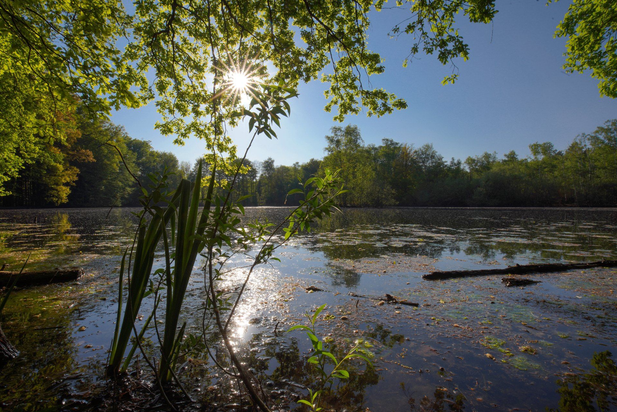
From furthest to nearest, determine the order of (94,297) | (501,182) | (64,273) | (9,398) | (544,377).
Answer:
(501,182) → (64,273) → (94,297) → (544,377) → (9,398)

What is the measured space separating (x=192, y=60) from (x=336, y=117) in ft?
11.3

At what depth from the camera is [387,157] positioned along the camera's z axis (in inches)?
2314

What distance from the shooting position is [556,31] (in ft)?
26.9

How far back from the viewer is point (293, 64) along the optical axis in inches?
221

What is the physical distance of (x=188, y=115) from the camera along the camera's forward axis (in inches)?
261

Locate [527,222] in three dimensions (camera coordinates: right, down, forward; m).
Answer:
(13.63, 1.01, 15.71)

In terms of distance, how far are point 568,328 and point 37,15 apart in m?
6.63

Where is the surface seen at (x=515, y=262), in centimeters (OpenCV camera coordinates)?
(460, 125, 560)

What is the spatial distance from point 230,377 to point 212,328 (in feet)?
2.76

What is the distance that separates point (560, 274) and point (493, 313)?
9.72 ft

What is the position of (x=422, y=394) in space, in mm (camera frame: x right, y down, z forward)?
(782, 1288, 1729)

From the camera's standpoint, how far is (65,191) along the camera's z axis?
1121 inches

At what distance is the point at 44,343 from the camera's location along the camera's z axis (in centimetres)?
226

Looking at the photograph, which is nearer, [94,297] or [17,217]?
[94,297]

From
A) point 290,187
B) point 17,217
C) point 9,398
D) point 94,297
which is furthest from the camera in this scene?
point 290,187

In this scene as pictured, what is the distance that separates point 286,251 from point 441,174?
55.0 m

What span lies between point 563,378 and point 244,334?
2620 mm

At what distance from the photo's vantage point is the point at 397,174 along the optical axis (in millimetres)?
52589

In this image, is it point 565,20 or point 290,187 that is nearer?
point 565,20

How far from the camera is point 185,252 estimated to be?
149 centimetres

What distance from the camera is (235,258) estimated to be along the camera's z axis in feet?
20.5
